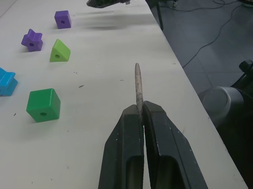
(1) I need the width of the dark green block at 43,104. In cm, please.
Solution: 4.0
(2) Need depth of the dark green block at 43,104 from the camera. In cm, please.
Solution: 18.0
